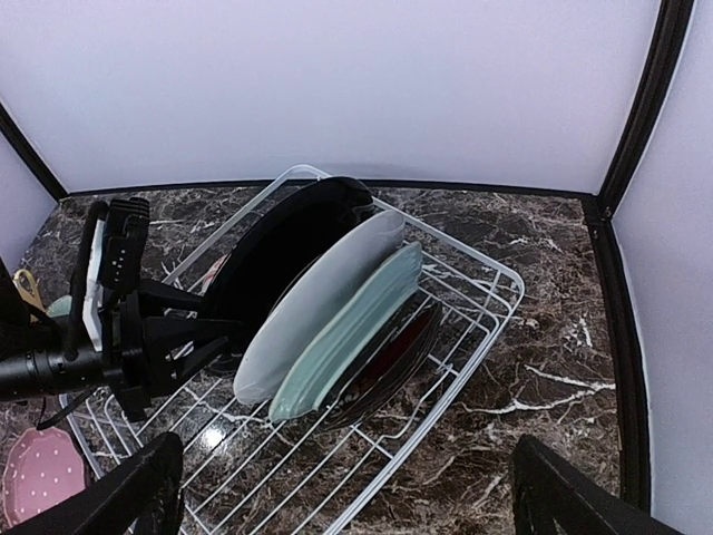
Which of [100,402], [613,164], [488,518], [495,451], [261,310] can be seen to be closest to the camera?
[261,310]

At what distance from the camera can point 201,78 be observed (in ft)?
1.647

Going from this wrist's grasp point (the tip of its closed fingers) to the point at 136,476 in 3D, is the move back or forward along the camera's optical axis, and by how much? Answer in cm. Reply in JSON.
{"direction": "back", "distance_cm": 2.5}

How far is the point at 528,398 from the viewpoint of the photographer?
366 mm

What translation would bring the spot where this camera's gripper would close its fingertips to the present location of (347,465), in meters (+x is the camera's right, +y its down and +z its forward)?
(0.001, 0.150, 0.265)

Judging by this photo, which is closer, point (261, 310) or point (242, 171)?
point (261, 310)

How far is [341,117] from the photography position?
531 millimetres

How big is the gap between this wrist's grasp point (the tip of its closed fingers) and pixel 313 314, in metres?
0.151

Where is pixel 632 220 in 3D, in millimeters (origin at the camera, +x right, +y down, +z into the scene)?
(431, -73, 462)

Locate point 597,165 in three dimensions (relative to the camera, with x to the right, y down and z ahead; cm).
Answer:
(39.2, -16.1, 49.3)

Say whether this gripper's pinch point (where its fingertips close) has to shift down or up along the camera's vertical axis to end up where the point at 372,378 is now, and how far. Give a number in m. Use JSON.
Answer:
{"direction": "down", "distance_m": 0.031}

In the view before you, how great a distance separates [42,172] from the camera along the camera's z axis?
716 mm

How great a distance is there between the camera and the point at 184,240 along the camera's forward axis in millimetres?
583

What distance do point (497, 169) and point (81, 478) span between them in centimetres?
74.2

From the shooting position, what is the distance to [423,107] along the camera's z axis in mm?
492

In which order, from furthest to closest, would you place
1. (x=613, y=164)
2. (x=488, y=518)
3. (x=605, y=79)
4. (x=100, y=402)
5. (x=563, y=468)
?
(x=613, y=164) > (x=100, y=402) > (x=605, y=79) > (x=488, y=518) > (x=563, y=468)

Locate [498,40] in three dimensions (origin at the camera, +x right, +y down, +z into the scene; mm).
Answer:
(187, -279, 386)

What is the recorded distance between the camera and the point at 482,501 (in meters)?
0.314

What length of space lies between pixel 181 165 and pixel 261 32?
12.97 inches

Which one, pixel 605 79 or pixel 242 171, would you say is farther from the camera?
pixel 242 171

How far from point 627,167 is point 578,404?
35.4 centimetres

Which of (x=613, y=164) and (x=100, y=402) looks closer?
(x=100, y=402)

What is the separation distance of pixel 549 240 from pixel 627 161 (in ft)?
0.586

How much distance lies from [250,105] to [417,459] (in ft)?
1.728

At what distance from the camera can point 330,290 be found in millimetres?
244

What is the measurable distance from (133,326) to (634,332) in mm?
571

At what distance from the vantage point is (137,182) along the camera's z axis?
72.4 centimetres
